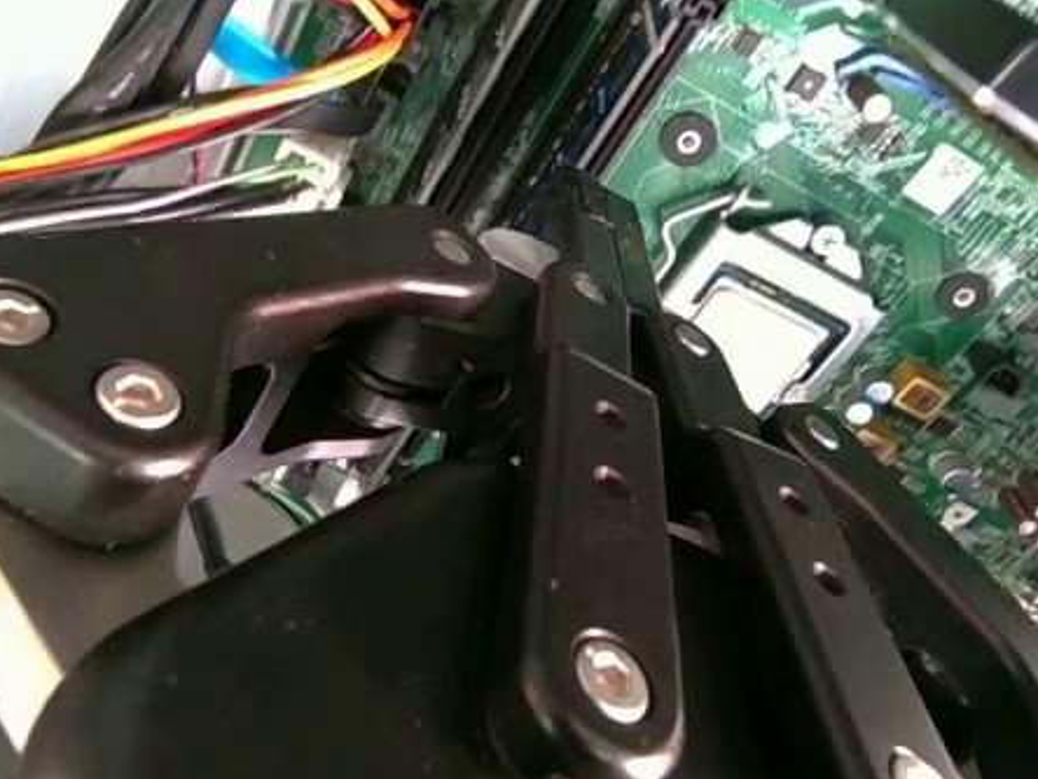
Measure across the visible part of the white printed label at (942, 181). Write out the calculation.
Actual size: about 1.3 cm
Edges: (923, 206), (963, 155)
Size in the image = sqrt((963 - 923)^2 + (206 - 155)^2) = 65 px
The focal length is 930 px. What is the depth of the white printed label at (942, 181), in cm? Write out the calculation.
Distance = focal length * actual size / size in the image = 930 * 1.3 / 65 = 18.6 cm
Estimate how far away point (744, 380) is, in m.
0.22
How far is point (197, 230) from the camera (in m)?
0.10
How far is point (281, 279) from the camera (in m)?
0.10
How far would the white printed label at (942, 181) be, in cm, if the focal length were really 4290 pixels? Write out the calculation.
Distance = focal length * actual size / size in the image = 4290 * 1.3 / 65 = 85.8 cm
